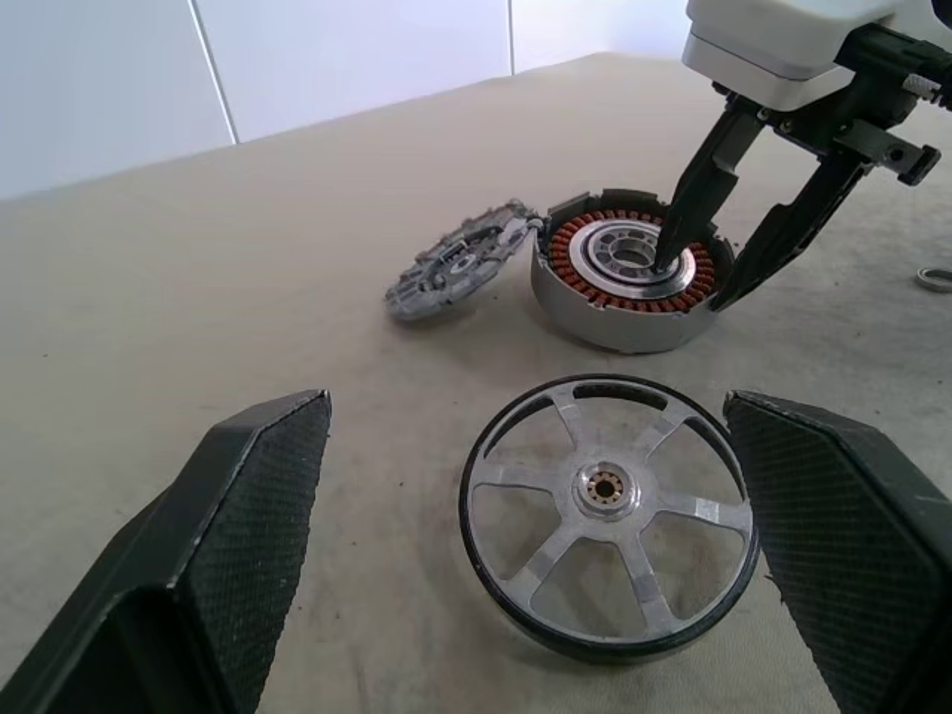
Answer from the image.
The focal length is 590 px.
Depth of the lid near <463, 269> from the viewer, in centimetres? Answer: 27.9 centimetres
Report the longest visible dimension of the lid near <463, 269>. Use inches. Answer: 3.4 inches
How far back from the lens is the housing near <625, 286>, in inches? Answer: 10.5 inches
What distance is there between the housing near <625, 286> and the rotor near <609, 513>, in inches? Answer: 4.9 inches
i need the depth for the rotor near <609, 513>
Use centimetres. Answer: 17.4 centimetres
